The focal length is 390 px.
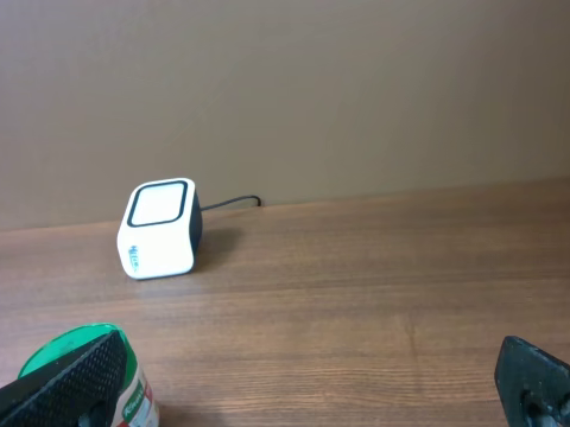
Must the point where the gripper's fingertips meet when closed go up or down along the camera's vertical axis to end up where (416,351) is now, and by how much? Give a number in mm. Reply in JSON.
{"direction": "down", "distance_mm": 86}

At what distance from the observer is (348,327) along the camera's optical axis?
366 millimetres

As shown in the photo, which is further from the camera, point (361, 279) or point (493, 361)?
point (361, 279)

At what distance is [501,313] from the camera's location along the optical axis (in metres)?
0.350

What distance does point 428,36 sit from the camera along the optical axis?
51.8cm

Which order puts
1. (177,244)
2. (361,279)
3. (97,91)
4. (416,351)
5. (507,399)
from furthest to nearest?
(97,91) > (177,244) > (361,279) > (416,351) > (507,399)

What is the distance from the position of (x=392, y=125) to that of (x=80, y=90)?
0.474 m

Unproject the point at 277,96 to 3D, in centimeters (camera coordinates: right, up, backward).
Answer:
(-1.0, 17.4, -57.5)

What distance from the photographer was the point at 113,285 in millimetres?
500

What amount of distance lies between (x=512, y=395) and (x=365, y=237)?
43.5 cm

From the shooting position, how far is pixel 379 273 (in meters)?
0.437

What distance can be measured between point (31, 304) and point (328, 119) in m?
0.463

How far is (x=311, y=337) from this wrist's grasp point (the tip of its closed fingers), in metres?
0.280

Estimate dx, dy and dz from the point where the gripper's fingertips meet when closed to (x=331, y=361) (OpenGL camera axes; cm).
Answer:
(3.5, -9.4, -23.8)

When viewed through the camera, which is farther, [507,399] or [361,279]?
[361,279]

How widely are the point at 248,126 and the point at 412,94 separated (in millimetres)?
251

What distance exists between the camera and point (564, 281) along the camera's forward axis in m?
0.376

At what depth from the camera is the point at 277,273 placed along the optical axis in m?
0.469

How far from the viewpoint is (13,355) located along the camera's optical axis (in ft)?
1.331

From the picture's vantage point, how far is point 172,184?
1.796 feet

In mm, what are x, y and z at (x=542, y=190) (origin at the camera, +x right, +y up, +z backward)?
(396, 36, -563)

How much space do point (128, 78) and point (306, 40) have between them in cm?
26.8

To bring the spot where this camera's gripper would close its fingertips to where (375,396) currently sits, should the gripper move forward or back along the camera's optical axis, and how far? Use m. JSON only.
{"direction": "forward", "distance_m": 0.199}

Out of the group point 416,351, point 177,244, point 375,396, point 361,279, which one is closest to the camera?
point 375,396

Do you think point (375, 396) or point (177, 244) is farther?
point (177, 244)

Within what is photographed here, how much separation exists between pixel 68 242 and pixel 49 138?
0.555ft

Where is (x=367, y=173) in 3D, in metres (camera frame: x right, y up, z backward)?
(0.135, 0.064, -0.617)
